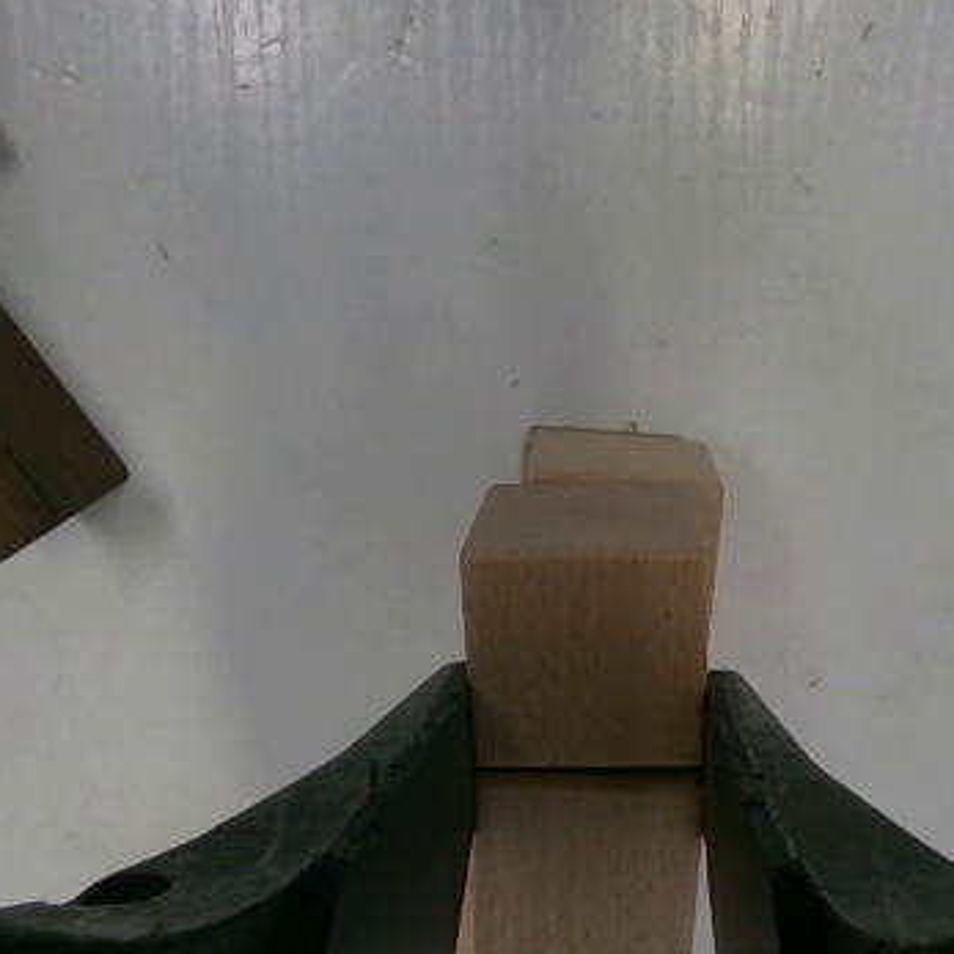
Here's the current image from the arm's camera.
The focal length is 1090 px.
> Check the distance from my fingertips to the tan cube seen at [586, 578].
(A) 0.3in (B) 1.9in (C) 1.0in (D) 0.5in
C
